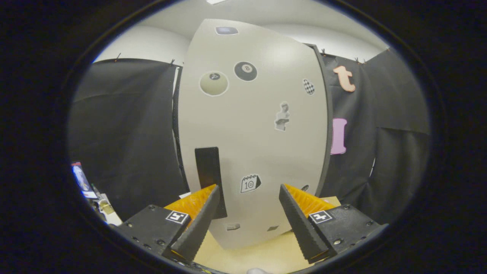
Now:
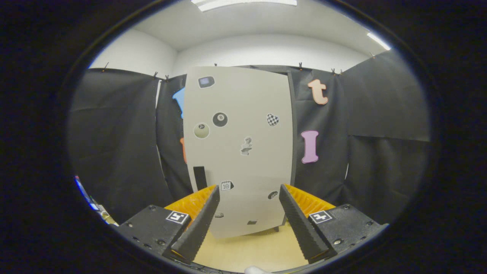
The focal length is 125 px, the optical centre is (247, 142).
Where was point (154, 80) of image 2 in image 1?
[171, 67]
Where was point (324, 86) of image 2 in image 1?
[350, 74]
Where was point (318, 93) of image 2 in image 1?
[345, 79]
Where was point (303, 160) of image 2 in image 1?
[331, 151]
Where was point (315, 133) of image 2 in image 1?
[344, 121]
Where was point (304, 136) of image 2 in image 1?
[333, 123]
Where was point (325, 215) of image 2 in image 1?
on the gripper
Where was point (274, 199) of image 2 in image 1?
hidden
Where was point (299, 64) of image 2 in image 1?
[322, 51]
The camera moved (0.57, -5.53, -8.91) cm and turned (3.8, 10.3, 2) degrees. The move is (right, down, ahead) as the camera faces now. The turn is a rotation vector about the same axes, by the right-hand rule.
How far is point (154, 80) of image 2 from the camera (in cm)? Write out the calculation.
Same point in image 1: (171, 67)
Lens distortion: too large to triangulate
Depth ≈ 84.0 cm
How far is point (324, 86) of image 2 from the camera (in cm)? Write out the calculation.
Same point in image 1: (350, 74)
Lens distortion: too large to triangulate
Depth ≈ 84.0 cm
